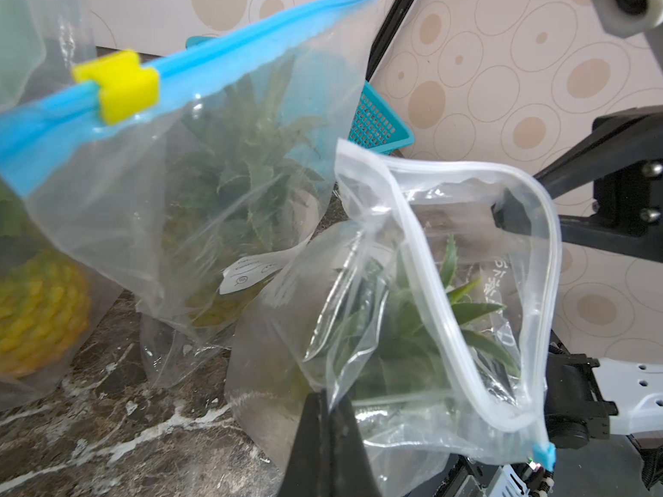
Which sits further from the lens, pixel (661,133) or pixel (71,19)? pixel (71,19)
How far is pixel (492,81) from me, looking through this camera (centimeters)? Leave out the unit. 62.4
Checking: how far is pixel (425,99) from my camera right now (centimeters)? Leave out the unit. 74.4
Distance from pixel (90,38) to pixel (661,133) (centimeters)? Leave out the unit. 30.6
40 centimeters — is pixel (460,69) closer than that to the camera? no
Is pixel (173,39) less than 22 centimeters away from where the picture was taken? no
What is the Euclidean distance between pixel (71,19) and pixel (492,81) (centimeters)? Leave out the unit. 71.1
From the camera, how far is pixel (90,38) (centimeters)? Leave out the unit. 16.9
